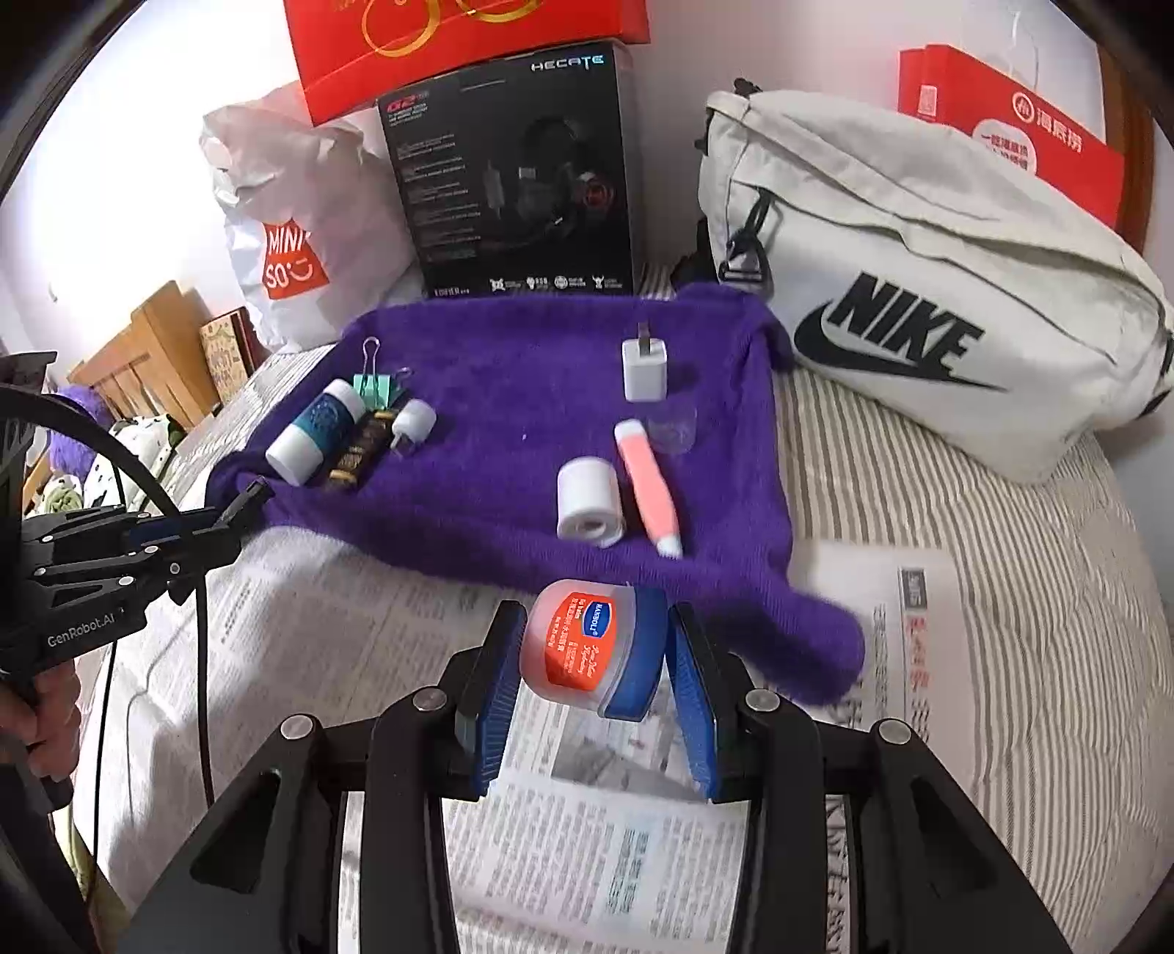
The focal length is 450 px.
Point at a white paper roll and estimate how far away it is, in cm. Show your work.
Pixel: (588, 485)
Edge pixels: (558, 502), (620, 503)
Span in the image = √((620 − 558)² + (503 − 502)²) = 62 px
Physical span ≈ 2.7 cm
Depth = focal length × physical span ÷ span in the image = 450 × 2.7 ÷ 62 = 19.6 cm
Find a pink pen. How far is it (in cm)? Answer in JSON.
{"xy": [654, 498], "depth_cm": 20.8}
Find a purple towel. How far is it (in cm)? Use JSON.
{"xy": [523, 379], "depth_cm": 30.1}
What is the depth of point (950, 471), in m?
0.219
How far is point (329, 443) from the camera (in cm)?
26.3
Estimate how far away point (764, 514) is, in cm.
17.2
